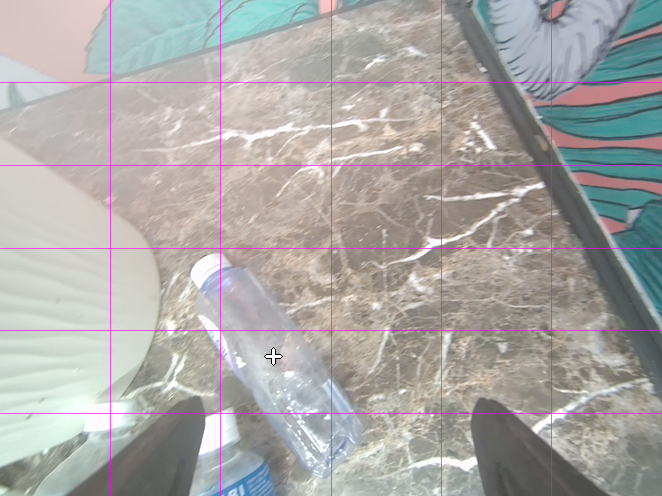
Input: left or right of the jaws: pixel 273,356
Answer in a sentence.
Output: That's left.
